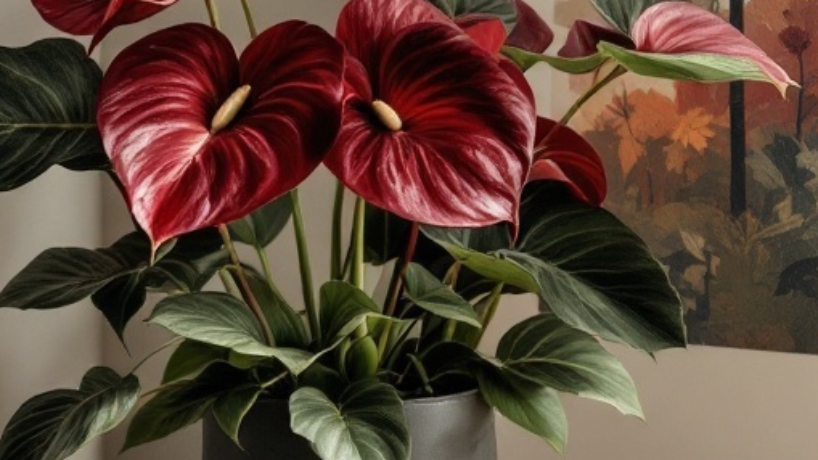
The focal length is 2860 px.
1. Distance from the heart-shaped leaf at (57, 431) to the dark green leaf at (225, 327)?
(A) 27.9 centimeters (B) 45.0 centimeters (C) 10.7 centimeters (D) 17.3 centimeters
C
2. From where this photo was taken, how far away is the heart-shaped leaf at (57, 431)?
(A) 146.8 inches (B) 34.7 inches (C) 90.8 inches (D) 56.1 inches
D
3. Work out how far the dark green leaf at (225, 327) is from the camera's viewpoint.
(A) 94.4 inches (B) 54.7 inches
B
